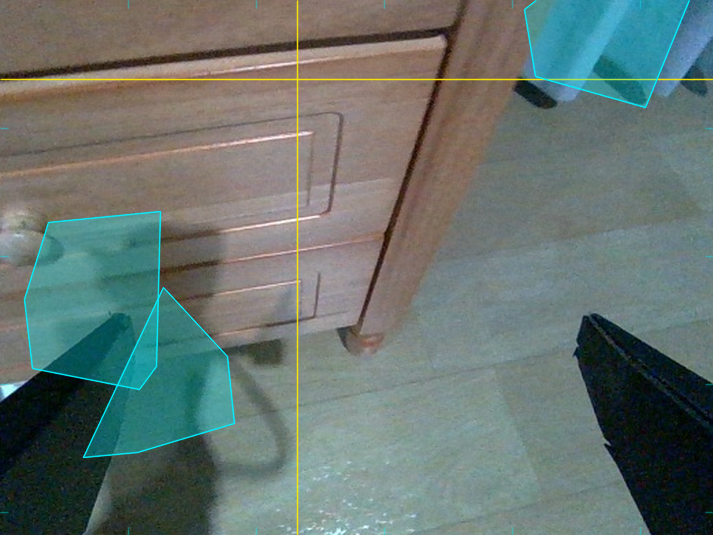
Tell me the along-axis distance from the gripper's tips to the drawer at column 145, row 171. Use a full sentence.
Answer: The forward offset of the drawer at column 145, row 171 from the gripper's fingertips along the gripper's pointing direction is 14.2 cm.
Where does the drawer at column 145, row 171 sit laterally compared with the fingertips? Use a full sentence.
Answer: Taken left-right from the claw, the drawer at column 145, row 171 is located 8.0 cm to the left.
